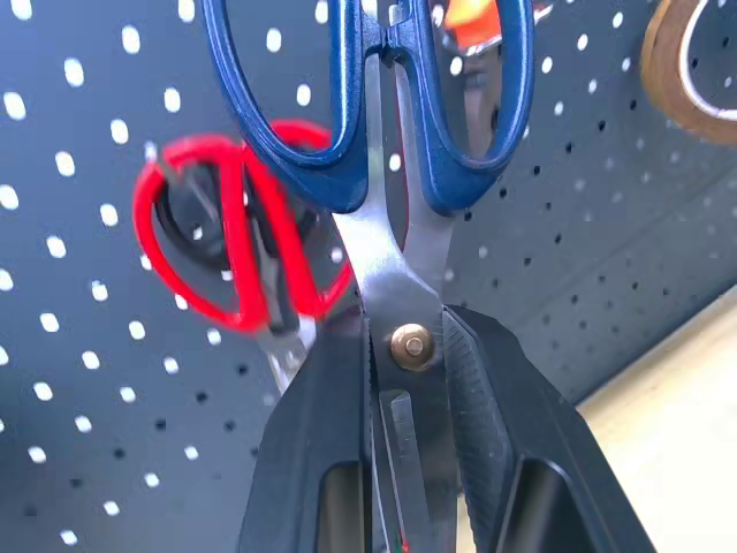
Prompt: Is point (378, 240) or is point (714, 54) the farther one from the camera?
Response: Point (714, 54).

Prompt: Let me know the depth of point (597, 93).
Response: About 23.6 cm.

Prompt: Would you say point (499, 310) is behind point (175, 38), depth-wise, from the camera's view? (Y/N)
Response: Y.

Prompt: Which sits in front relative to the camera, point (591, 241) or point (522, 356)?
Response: Point (522, 356).

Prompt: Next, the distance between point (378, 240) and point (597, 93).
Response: About 20.7 cm.

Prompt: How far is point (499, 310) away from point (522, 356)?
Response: About 20.2 cm.

